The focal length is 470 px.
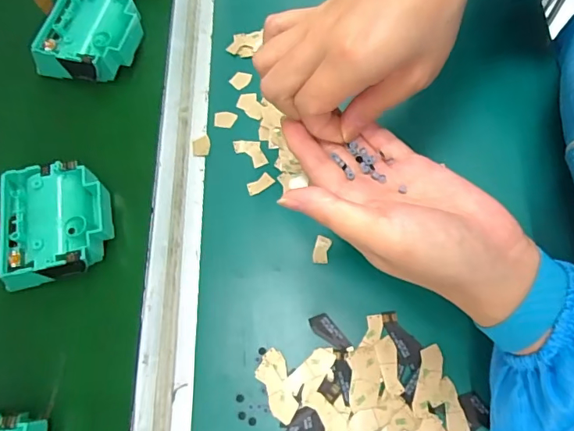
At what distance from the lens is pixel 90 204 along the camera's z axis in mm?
340

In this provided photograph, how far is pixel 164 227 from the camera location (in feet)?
1.176

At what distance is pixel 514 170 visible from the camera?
35.6cm

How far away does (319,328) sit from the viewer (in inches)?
12.88

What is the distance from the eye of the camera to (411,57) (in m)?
0.245

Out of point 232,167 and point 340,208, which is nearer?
point 340,208

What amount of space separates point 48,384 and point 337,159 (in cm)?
24.5

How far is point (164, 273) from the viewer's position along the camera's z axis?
13.82 inches

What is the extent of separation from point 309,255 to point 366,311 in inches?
2.21

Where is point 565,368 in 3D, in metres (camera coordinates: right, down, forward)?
(0.140, 0.077, 0.229)

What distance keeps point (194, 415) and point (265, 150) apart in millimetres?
192

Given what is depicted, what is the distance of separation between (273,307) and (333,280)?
0.148ft

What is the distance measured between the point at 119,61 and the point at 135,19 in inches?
1.44

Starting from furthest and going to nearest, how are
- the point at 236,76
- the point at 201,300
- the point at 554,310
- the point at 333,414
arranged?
the point at 236,76
the point at 201,300
the point at 333,414
the point at 554,310

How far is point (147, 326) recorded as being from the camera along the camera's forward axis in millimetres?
341

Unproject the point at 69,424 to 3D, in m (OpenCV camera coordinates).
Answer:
(-0.140, 0.135, 0.333)

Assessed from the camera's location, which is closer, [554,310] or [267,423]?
[554,310]

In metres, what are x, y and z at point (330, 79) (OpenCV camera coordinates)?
(0.024, -0.075, 0.251)

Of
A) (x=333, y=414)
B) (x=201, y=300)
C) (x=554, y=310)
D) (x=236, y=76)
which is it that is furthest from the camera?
(x=236, y=76)

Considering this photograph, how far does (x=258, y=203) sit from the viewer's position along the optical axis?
1.185 ft

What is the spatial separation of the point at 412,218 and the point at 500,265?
0.052m

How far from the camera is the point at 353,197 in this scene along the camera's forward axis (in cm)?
26.8
